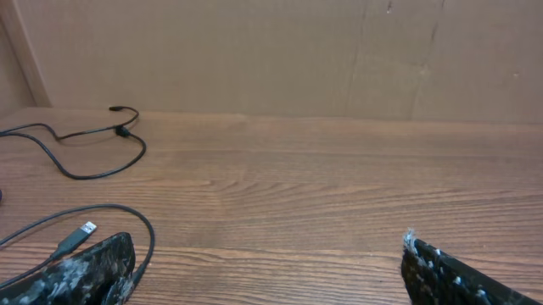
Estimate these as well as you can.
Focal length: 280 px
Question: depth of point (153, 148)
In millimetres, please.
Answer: 477

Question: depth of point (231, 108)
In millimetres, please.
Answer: 620

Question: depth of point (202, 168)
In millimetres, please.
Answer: 430

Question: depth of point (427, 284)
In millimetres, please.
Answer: 81

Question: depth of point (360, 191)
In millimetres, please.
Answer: 391

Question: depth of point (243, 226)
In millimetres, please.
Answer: 328

